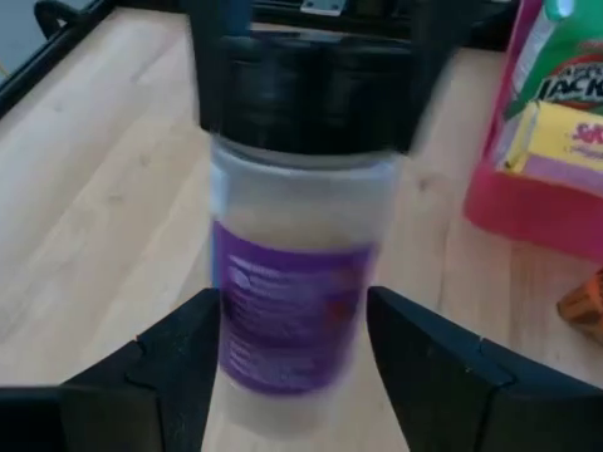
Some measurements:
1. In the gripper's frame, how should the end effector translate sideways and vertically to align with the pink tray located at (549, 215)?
7.7 inches to the right and 1.2 inches down
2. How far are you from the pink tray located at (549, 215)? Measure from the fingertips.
10.3 inches
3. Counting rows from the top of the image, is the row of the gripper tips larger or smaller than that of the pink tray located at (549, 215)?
larger
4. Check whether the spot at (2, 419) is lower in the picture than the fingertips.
yes
